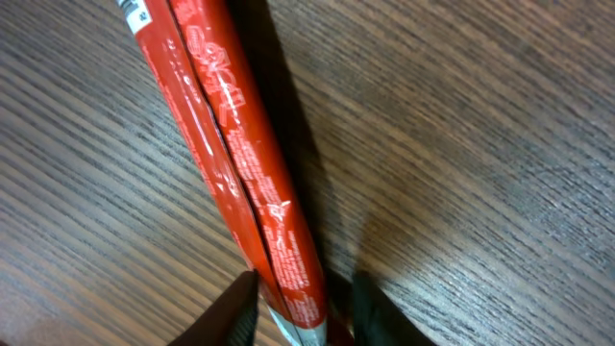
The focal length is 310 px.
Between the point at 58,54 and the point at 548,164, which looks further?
the point at 58,54

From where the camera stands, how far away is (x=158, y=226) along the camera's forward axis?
0.11 metres

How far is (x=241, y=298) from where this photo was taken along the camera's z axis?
0.244 ft

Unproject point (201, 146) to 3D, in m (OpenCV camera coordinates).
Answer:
(-0.026, -0.006, 0.077)

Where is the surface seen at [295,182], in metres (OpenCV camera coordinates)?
(-0.003, 0.003, 0.087)

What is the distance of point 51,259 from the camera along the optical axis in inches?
5.67

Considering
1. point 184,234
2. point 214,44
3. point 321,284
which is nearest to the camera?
point 214,44

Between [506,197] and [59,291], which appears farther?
[59,291]

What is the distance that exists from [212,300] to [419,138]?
9.8 centimetres

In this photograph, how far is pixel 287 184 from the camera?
0.259 ft

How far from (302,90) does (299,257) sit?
4.3 cm

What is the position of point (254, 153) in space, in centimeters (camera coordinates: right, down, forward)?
(-1.2, -0.4, 7.4)

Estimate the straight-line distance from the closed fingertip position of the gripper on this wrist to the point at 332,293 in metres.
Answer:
0.01

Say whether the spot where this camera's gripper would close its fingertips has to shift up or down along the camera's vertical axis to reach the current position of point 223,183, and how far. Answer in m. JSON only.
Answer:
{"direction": "up", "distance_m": 0.032}

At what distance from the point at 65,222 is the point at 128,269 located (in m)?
0.03

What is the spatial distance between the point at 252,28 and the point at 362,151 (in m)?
0.04

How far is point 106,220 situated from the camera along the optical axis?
0.395 feet

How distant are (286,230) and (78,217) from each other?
9.8cm

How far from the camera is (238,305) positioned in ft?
0.23

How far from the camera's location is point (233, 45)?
68 millimetres

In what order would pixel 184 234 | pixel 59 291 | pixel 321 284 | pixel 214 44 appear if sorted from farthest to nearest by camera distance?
pixel 59 291 → pixel 184 234 → pixel 321 284 → pixel 214 44

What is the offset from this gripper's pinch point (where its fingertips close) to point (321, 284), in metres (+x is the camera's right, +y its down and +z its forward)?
(0.005, -0.003, -0.005)

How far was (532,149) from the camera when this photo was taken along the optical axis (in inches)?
2.62

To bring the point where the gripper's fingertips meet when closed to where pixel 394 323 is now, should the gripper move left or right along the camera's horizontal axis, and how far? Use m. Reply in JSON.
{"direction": "right", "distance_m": 0.018}

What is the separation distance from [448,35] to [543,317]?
77mm

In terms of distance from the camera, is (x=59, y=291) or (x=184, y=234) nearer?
(x=184, y=234)

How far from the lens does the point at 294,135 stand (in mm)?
82
